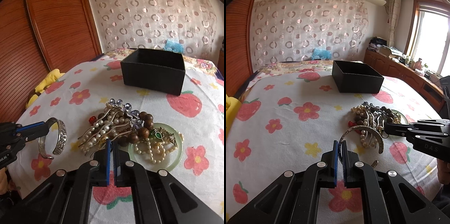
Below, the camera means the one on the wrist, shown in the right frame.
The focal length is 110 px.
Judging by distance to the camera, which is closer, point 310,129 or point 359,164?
point 359,164

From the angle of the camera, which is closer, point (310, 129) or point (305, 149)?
point (305, 149)

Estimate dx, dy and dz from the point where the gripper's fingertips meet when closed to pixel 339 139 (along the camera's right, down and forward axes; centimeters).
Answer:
(0.0, 0.4, 4.3)

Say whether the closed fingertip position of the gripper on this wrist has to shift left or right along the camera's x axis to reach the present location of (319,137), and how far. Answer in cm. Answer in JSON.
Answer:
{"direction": "left", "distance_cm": 3.2}

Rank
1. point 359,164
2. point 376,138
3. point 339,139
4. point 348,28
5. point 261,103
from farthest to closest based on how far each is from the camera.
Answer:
point 348,28, point 261,103, point 339,139, point 376,138, point 359,164

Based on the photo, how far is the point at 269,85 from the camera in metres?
0.27

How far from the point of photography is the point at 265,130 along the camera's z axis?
159 millimetres

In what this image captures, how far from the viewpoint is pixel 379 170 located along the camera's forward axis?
134mm

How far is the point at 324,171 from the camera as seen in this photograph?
0.233 ft

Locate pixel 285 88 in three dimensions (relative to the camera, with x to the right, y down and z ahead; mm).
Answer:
(-148, -67, 268)

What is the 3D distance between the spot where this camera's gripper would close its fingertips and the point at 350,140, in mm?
49

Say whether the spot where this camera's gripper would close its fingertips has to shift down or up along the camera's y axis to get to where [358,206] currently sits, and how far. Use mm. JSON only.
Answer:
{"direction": "down", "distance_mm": 78}

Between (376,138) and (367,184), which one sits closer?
(367,184)

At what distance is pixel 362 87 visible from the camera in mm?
281

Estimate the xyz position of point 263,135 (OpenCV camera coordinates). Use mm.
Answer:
(-132, 40, 150)

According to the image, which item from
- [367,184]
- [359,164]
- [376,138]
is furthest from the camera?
[376,138]

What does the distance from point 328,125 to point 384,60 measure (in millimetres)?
1895

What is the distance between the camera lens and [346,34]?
5.517 ft

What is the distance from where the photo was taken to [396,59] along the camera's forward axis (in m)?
1.46

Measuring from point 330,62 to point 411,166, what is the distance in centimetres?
144.7

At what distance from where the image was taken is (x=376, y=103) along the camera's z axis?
0.27m

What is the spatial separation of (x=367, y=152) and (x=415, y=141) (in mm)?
79

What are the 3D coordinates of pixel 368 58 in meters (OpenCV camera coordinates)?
(0.652, -1.151, 1.997)

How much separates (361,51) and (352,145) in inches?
92.91

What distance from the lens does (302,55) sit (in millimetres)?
1772

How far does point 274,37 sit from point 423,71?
2515 millimetres

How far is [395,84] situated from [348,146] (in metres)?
0.39
